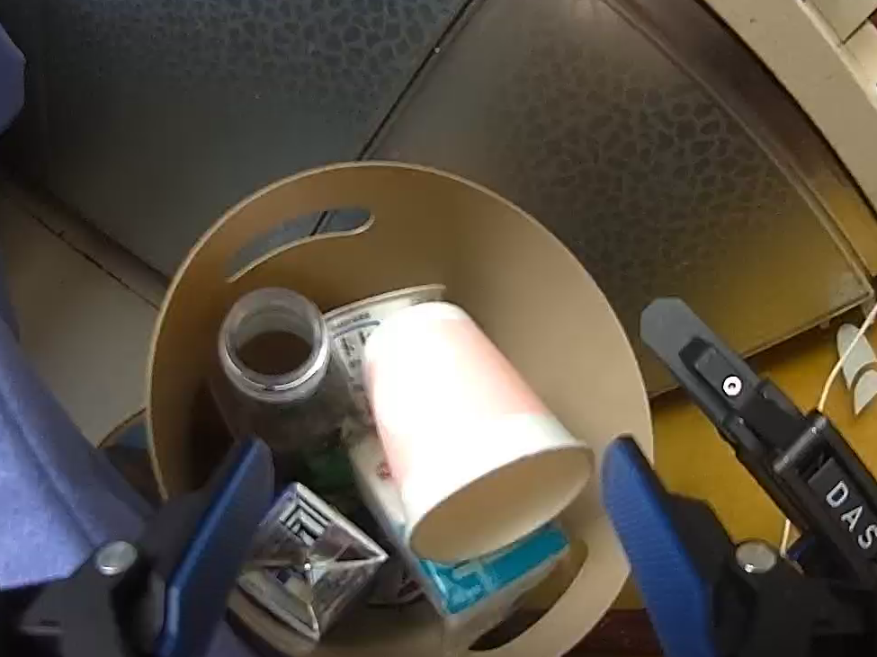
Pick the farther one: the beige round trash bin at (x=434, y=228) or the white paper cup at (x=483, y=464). The beige round trash bin
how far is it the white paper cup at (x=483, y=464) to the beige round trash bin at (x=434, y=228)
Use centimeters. 13.7 centimeters
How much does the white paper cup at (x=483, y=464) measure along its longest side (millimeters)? 92 millimeters
